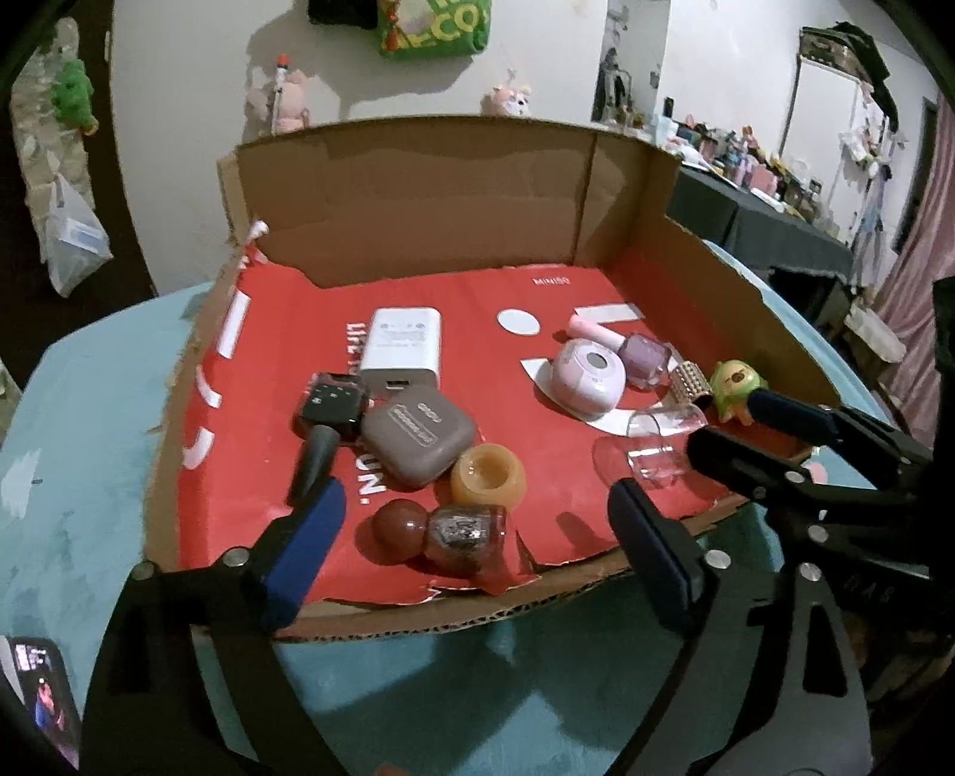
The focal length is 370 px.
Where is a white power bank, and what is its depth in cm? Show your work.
Location: (403, 346)
Opposite edges: (363, 351), (439, 353)
Apparent size = sqrt((439 - 363)**2 + (353 - 351)**2) = 76 px
True size ~ 4.3 cm
Depth = focal length * true size / apparent size = 370 * 4.3 / 76 = 20.9 cm
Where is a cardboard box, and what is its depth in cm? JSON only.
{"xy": [339, 192], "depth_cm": 23.4}
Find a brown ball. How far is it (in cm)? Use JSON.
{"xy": [399, 523], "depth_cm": 13.6}
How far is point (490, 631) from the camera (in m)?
0.130
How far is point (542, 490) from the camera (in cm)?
17.6
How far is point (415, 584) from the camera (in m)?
0.133
